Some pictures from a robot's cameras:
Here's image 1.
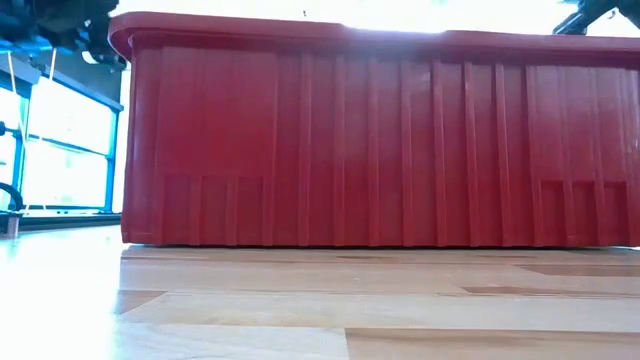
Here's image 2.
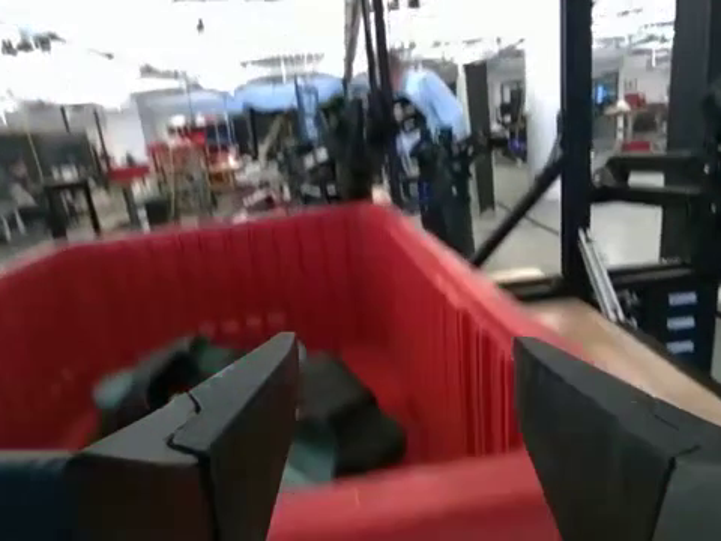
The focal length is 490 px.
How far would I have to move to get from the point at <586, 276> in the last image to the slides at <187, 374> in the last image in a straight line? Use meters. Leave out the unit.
0.60
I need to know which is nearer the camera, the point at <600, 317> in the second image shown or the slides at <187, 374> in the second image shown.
slides at <187, 374> in the second image shown
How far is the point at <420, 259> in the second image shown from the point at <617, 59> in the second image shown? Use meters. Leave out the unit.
4.95
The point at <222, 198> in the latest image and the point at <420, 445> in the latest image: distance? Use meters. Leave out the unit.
4.71
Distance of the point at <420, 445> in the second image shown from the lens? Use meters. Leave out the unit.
0.45
